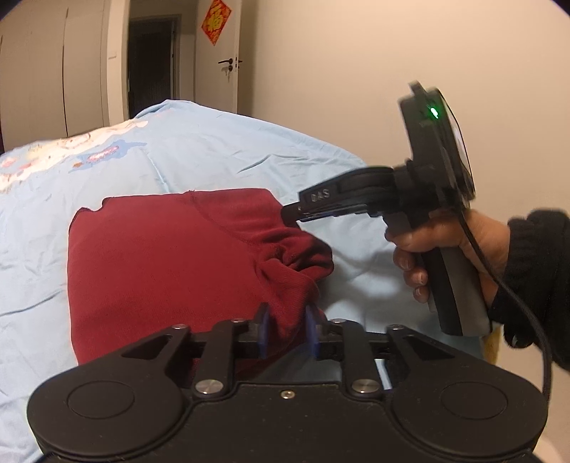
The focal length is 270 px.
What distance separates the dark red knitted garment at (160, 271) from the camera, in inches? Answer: 8
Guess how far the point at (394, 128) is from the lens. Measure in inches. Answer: 54
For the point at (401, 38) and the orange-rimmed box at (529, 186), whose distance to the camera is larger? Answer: not in view
